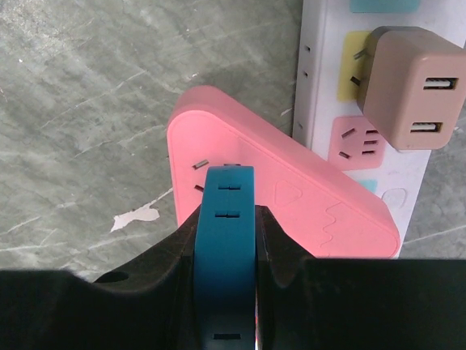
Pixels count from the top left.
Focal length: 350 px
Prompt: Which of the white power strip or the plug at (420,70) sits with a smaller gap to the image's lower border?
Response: The plug

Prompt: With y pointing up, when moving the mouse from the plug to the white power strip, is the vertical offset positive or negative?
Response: Positive

